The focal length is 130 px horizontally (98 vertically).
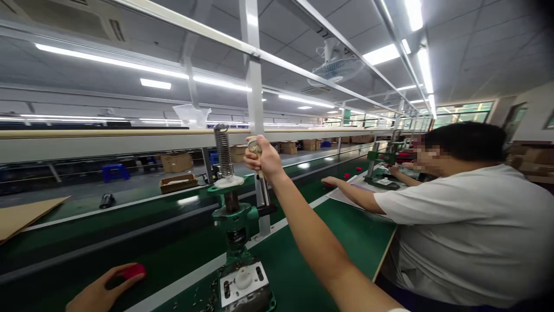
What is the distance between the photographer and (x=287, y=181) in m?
0.285

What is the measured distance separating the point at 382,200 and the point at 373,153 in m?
0.541

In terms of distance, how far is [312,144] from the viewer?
22.938ft

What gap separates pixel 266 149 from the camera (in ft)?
0.928

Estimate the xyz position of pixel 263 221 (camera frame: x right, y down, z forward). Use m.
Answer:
(-0.063, 0.312, 0.492)

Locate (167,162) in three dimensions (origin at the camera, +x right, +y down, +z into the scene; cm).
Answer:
(-335.1, 19.4, 397.2)

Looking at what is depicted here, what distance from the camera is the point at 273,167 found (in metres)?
0.280

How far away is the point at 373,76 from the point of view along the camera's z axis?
1626 millimetres

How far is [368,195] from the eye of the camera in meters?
0.633

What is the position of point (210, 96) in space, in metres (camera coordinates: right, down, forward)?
(-0.589, -0.681, 1.135)

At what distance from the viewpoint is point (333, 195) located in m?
0.792

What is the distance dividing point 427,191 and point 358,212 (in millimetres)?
299

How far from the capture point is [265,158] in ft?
0.912

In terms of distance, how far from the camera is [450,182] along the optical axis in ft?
1.474
